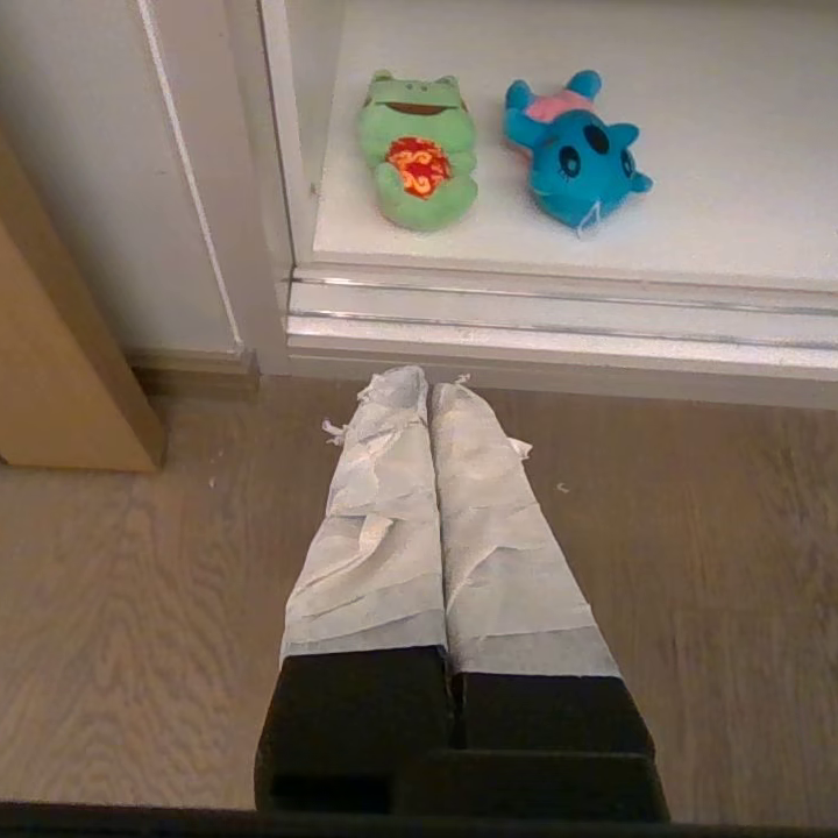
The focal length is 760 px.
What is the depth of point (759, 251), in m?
0.787
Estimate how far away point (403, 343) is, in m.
0.762
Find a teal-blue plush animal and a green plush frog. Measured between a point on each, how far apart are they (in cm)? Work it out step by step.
Teal-blue plush animal: at (583, 167), depth ≈ 73.3 cm
Green plush frog: at (418, 135), depth ≈ 76.8 cm
Offset in the image plane ≈ 16.4 cm
Depth offset = 76.8 − 73.3 = 3.5 cm
Total distance = √(offset in the image plane² + depth offset²) = √(16.4² + 3.5²) = 16.8 cm
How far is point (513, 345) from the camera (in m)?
0.753
